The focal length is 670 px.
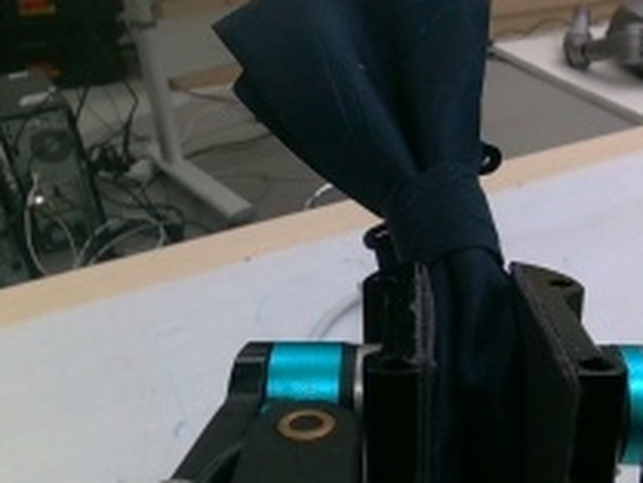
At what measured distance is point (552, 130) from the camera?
2171 millimetres

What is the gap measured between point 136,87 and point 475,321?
2.661 m

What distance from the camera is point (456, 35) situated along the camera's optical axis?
0.333ft

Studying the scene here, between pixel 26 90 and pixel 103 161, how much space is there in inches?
12.85

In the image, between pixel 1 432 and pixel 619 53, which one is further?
pixel 619 53

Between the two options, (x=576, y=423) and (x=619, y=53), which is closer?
(x=576, y=423)

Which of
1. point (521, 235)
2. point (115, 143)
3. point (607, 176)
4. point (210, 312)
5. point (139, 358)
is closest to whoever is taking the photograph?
point (139, 358)

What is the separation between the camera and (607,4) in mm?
3070

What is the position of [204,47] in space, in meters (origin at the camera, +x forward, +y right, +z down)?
(1.816, -0.294, -0.498)

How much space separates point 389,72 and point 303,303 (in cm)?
27.1

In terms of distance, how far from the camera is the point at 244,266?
1.319 ft

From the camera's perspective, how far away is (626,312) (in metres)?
0.337

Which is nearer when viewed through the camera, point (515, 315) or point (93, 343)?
point (515, 315)

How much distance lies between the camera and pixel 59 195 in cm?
158.7

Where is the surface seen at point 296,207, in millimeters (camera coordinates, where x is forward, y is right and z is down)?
(1763, -58, -85)

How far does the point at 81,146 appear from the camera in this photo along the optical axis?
5.182 feet

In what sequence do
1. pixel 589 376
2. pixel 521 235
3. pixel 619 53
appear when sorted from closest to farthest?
1. pixel 589 376
2. pixel 521 235
3. pixel 619 53

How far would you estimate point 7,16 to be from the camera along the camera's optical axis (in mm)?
2447

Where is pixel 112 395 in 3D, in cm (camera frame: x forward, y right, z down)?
(31.7, -9.5, 7.1)

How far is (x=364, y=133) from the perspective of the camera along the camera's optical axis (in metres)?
0.098

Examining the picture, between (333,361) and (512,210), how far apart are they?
0.373 metres

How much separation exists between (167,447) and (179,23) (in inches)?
64.44

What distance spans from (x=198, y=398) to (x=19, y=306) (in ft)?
0.517
